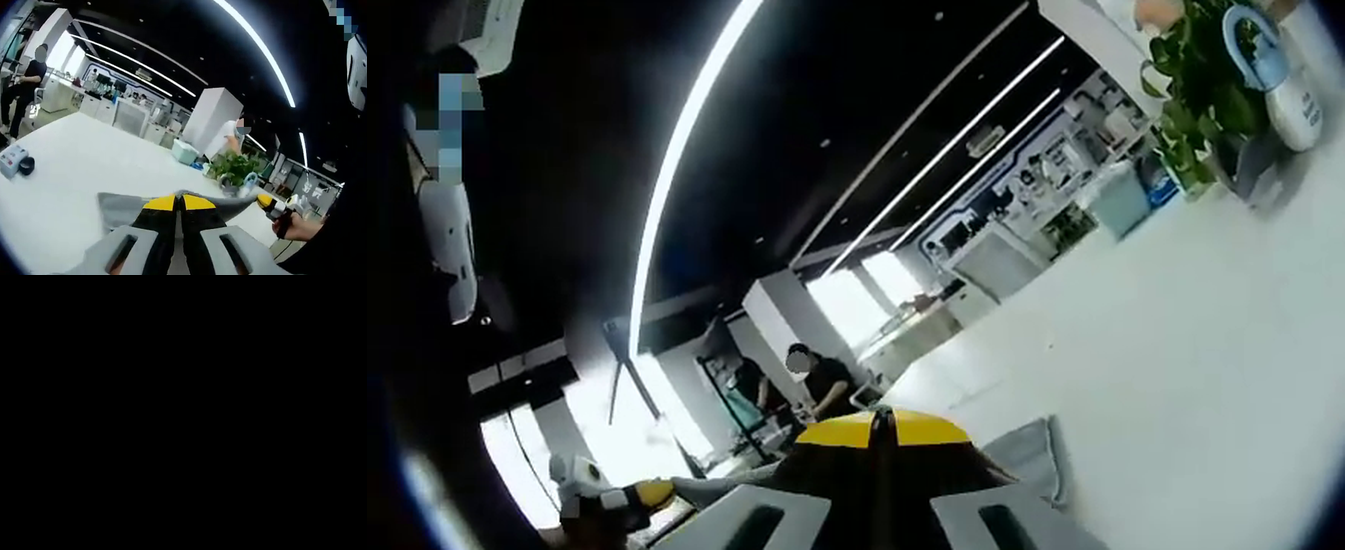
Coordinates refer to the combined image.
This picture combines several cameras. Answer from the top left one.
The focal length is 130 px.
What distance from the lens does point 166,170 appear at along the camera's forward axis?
739mm

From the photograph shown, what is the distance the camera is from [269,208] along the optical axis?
0.884 feet

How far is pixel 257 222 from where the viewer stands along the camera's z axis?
0.521 metres

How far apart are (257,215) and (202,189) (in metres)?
0.401

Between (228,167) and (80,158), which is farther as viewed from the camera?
(228,167)

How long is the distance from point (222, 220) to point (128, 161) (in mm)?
607

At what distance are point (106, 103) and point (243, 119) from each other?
252.1cm

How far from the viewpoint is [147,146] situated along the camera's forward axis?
1.032 m

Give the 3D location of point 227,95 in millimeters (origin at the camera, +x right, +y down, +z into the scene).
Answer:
(1314, -1273, 3664)

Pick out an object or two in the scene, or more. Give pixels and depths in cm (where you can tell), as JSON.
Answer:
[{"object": "small box", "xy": [10, 161]}, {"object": "potted plant", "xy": [232, 167], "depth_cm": 88.6}, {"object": "grey towel", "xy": [117, 205], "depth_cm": 28.9}, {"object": "white table", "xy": [71, 170]}, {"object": "teal box", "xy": [184, 151], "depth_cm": 104.7}]

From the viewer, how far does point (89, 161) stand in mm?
395

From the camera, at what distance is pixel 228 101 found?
3724 mm

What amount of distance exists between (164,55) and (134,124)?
3.174 m

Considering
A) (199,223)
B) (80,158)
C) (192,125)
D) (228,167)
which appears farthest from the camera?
(192,125)

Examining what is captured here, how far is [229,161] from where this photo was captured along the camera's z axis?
946mm

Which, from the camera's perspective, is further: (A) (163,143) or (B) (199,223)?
(A) (163,143)

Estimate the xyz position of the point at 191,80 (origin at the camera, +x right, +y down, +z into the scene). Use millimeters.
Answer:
(305, -2076, 4510)

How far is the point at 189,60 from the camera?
10.726 feet
